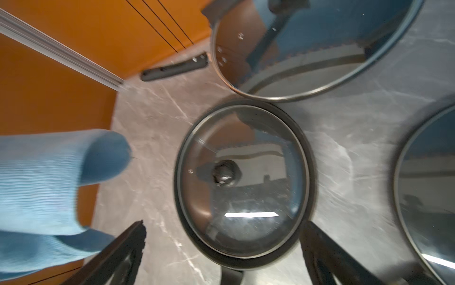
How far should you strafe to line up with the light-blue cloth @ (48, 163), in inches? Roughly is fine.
left 6in
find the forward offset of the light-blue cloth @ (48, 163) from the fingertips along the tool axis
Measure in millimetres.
50mm
